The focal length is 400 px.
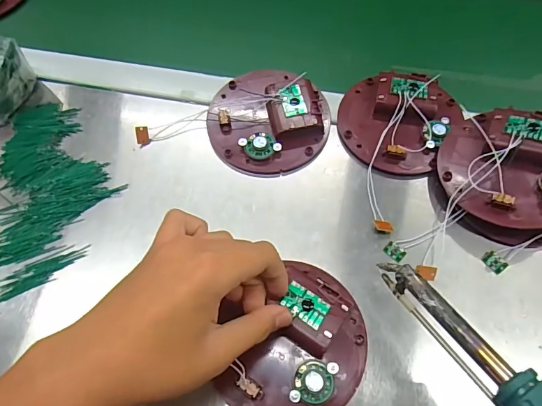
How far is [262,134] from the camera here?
0.387 m

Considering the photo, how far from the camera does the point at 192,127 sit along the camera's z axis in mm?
404

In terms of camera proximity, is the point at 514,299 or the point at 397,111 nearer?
the point at 514,299

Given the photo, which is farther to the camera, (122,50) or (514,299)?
(122,50)

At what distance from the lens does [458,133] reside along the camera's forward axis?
0.374m

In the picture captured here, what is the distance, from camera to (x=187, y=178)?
383mm

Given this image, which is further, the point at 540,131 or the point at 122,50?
the point at 122,50

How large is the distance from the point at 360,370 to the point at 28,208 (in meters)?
0.326

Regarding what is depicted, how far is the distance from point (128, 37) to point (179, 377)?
124.2 centimetres

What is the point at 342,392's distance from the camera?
295mm

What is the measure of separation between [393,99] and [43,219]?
0.350m

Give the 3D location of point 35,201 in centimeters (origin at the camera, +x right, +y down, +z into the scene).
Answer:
(-22.1, -0.1, 37.6)

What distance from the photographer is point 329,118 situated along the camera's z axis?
0.402 m

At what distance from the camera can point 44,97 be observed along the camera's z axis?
17.70 inches

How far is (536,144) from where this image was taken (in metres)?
0.334

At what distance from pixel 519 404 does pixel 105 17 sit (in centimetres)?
130.9

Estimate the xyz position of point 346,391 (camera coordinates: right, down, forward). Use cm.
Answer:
(5.6, 14.0, 29.6)

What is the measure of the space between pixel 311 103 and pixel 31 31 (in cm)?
101.8

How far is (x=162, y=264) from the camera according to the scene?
24.3cm

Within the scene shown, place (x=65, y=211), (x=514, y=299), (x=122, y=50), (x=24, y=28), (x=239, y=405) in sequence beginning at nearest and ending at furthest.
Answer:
(x=239, y=405) → (x=514, y=299) → (x=65, y=211) → (x=24, y=28) → (x=122, y=50)

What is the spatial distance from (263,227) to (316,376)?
0.419 feet

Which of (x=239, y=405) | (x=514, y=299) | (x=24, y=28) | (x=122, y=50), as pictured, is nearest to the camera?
(x=239, y=405)

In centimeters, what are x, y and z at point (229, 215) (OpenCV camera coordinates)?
(-3.8, 1.2, 36.3)
